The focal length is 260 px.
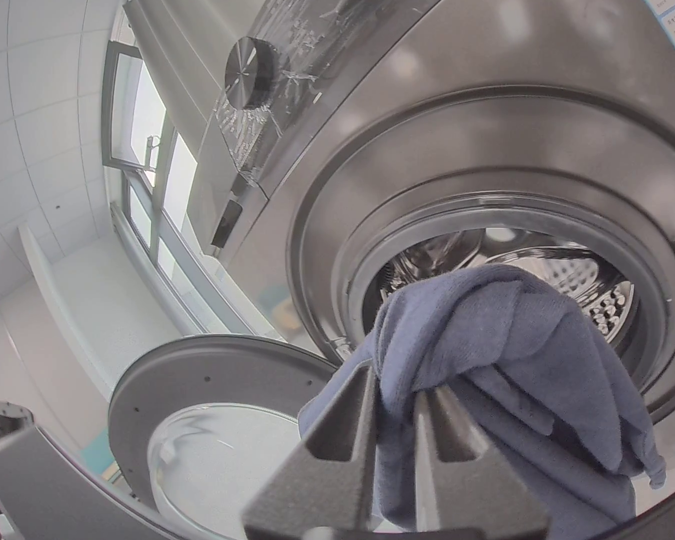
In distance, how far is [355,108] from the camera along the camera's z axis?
0.491 feet

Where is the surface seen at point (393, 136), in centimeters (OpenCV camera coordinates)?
(3.5, -8.8, 15.3)

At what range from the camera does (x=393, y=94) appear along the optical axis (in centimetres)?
13.2

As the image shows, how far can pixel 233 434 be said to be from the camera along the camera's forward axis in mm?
291

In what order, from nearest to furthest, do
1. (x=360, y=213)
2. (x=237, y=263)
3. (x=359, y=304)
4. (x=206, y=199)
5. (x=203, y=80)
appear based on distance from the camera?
(x=360, y=213)
(x=359, y=304)
(x=206, y=199)
(x=237, y=263)
(x=203, y=80)

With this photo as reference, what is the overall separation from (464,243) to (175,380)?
0.521 metres

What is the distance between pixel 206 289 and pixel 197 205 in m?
2.573

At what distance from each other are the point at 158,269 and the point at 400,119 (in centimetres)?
416.0

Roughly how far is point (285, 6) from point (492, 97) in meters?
0.163

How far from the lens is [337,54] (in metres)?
0.131

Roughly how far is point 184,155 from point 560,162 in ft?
7.459

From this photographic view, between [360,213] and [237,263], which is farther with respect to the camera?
[237,263]

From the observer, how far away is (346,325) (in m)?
0.309

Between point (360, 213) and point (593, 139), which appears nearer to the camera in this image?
point (593, 139)

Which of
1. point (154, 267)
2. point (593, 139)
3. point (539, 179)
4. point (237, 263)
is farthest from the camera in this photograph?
point (154, 267)

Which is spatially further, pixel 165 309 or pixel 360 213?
pixel 165 309

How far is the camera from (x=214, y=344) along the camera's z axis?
1.057 feet

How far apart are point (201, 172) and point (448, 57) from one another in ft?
1.014

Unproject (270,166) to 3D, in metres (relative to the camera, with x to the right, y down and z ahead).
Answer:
(-0.062, -0.090, 0.220)

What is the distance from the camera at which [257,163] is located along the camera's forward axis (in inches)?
8.82

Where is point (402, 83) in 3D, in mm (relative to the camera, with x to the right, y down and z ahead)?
(35, -110, 125)

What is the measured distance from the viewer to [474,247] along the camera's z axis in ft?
1.494

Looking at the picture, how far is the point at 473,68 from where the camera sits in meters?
0.099
